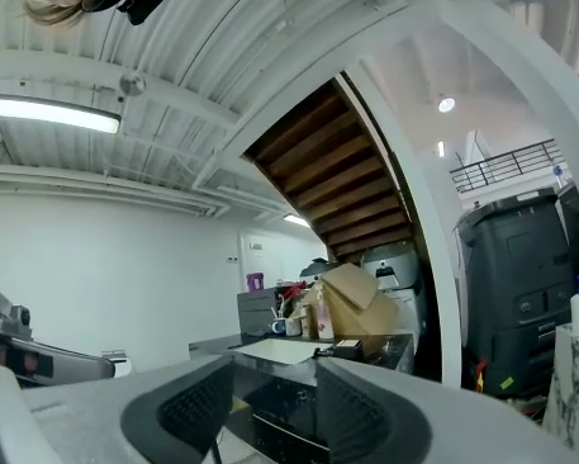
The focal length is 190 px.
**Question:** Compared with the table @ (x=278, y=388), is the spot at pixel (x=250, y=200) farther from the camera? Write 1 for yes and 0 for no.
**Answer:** 1

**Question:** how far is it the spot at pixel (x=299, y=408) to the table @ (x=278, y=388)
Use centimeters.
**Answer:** roughly 8.4 centimeters

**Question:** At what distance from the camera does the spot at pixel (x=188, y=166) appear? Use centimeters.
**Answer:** It's about 235.8 centimeters away.

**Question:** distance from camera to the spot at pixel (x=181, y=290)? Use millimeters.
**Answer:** Around 2353 millimeters.

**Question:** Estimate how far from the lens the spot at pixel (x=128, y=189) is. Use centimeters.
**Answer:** Close to 197.8 centimeters.

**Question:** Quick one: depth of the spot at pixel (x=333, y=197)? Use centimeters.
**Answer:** It's about 251.8 centimeters away.

